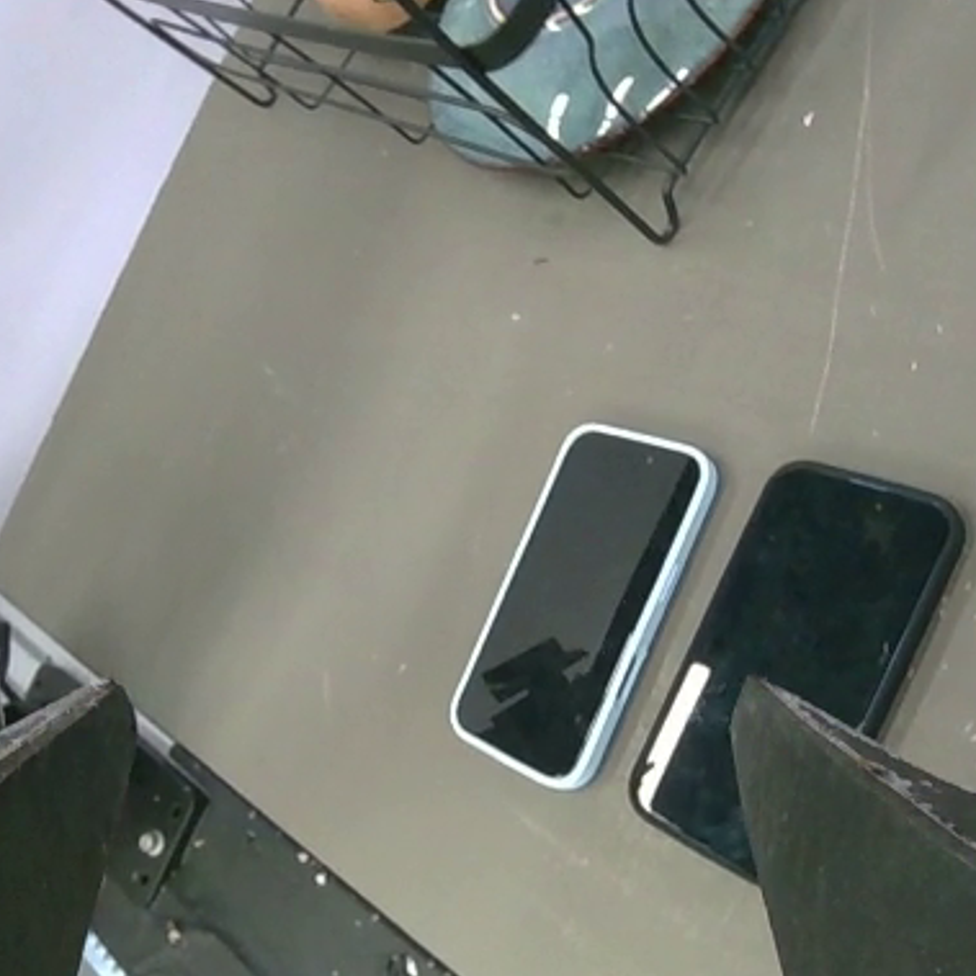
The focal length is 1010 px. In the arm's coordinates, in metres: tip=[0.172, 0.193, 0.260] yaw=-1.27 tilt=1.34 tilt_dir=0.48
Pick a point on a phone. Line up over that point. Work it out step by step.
Phone: pixel (616, 521)
Going straight down, the gripper lands at: (884, 868)
Gap right in the image ≈ -0.083 m
Gap up in the image ≈ 0.147 m
Image right, in the arm's axes = (cos(yaw), sin(yaw)) = (cos(-1.27), sin(-1.27)) = (0.296, -0.955)
Image up, in the arm's axes = (-sin(yaw), cos(yaw)) = (0.955, 0.296)
Move = gap right * image right + gap up * image up = -0.083 * (0.296, -0.955) + 0.147 * (0.955, 0.296) = (0.116, 0.123) m
Target = tip + move = (0.172, 0.193) + (0.116, 0.123) = (0.288, 0.316) m
Distance to move = sqrt(0.116^2 + 0.123^2) = 0.169 m
Already lined up (within 0.02 m)? 0.169 >= 0.02, so no
